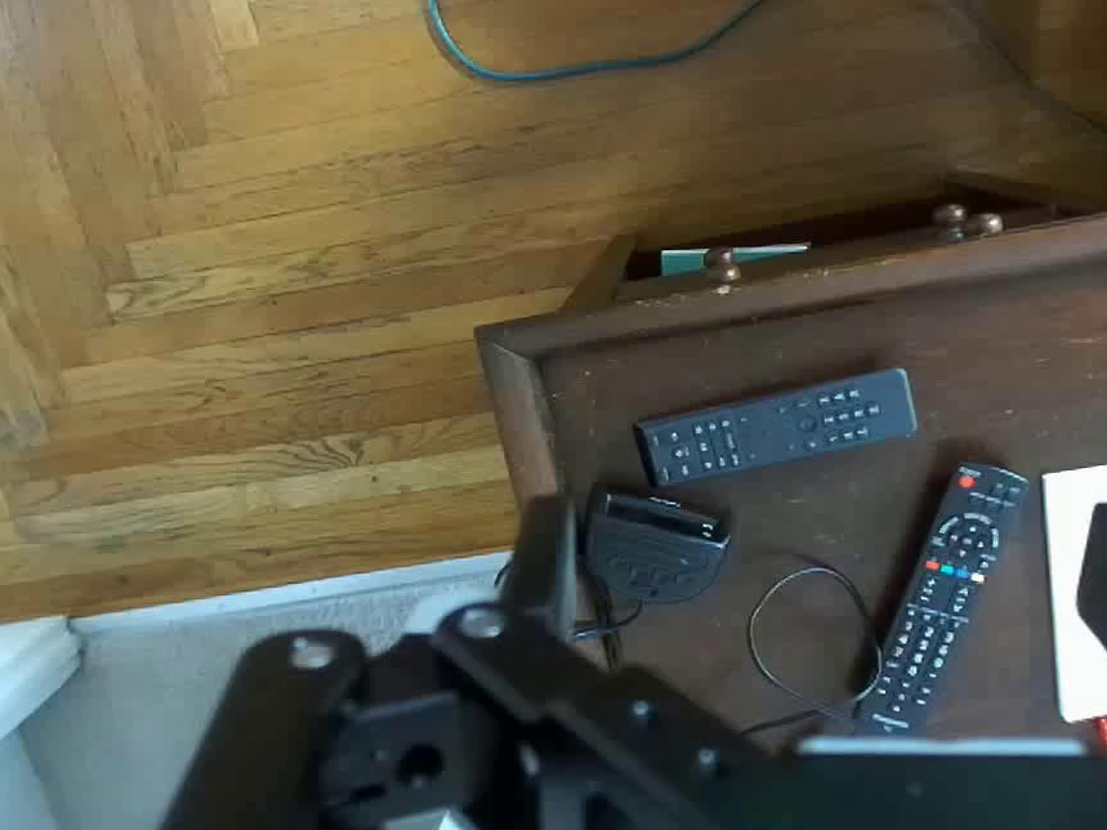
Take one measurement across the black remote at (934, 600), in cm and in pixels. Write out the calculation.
Physical size: about 4.9 cm
Edges: (908, 590), (973, 617)
Size in the image = sqrt((973 - 908)^2 + (617 - 590)^2) = 70 px
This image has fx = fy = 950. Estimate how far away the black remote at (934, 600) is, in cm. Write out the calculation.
Depth = focal length * physical size / size in the image = 950 * 4.9 / 70 = 66.5 cm
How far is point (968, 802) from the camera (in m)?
0.089
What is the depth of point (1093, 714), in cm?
68.2
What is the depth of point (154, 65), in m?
1.237
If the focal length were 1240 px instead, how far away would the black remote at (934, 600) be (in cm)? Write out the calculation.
Depth = focal length * physical size / size in the image = 1240 * 4.9 / 70 = 86.8 cm
